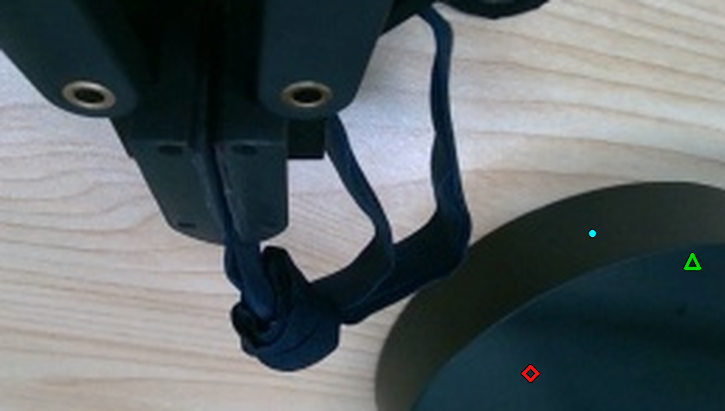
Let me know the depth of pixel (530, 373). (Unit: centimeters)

22.7

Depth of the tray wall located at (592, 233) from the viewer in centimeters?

17.1

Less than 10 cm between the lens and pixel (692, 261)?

no

